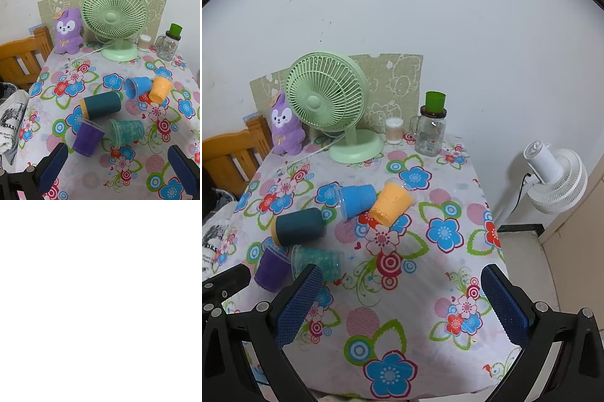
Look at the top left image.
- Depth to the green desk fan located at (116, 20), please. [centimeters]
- 28.8 centimeters
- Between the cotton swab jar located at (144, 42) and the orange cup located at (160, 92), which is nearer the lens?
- the orange cup
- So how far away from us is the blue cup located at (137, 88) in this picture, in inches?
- 13.5 inches
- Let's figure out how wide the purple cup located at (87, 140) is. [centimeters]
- 5.6 centimeters
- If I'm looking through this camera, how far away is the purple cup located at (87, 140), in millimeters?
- 264 millimeters
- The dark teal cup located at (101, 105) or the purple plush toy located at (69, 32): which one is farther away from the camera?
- the purple plush toy
